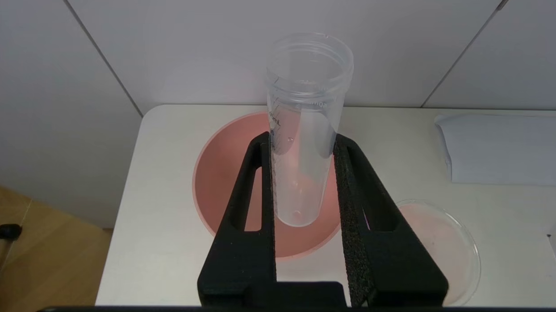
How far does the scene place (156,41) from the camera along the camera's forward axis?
29.6cm

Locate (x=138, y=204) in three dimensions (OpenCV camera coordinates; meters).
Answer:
(-0.162, 0.056, 0.334)

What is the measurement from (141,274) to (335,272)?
203 mm

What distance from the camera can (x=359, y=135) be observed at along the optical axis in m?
0.38

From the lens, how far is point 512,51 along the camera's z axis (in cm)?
31.8

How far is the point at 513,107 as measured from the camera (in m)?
0.41

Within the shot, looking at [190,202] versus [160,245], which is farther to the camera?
[190,202]

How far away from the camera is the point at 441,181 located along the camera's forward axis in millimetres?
356

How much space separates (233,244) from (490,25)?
1.134 feet

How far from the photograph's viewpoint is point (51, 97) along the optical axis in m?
0.37

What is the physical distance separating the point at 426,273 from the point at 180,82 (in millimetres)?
348

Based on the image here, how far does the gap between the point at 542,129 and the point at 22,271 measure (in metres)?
1.48

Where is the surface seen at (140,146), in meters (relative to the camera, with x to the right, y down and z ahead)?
(-0.177, -0.012, 0.367)

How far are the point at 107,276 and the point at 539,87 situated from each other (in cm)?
56.5

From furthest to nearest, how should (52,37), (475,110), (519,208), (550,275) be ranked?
(475,110) > (519,208) > (550,275) > (52,37)

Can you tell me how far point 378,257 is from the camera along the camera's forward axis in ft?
0.23

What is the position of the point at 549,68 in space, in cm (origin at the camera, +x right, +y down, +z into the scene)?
(32.6, -10.5, 34.3)

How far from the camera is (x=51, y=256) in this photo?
1033 mm

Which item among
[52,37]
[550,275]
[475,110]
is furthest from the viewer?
[475,110]

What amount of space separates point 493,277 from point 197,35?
15.86 inches

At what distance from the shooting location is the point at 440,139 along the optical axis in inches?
15.10

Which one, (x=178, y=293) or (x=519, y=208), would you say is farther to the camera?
(x=519, y=208)

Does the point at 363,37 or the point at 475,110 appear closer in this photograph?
the point at 363,37
